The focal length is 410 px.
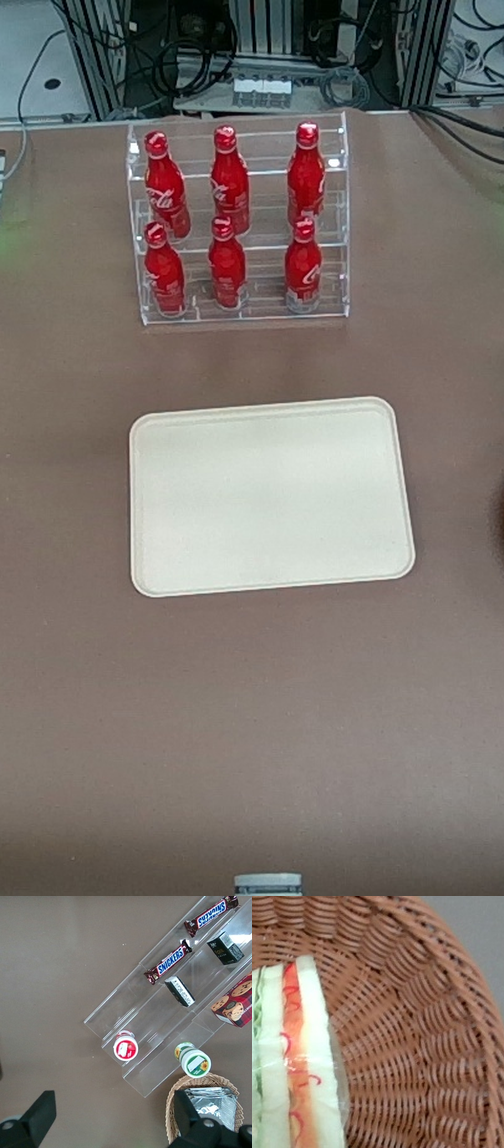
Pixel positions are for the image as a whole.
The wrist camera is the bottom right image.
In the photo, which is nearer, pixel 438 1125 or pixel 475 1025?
pixel 475 1025

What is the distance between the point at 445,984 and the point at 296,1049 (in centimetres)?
10.3

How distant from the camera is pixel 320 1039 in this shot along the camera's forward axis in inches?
7.27

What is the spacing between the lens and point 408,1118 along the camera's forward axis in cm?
27.5

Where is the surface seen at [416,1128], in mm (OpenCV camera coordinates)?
(26, 73, 278)

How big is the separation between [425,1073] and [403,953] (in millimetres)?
83

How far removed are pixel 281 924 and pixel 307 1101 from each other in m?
0.134

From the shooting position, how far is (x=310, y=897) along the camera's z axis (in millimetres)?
237

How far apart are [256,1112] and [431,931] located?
0.451 feet

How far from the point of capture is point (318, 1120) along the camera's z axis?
167 mm

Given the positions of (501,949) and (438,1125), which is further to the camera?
(501,949)

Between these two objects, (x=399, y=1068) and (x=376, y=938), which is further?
(x=399, y=1068)

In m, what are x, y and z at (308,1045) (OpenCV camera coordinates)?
(-0.032, 0.011, 0.182)

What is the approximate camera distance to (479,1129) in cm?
24.7

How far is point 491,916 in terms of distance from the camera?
30.0 cm

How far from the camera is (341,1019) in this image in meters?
0.263

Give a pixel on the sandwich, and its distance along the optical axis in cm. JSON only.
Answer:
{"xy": [285, 1114], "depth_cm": 16.6}

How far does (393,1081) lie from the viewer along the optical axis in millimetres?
273
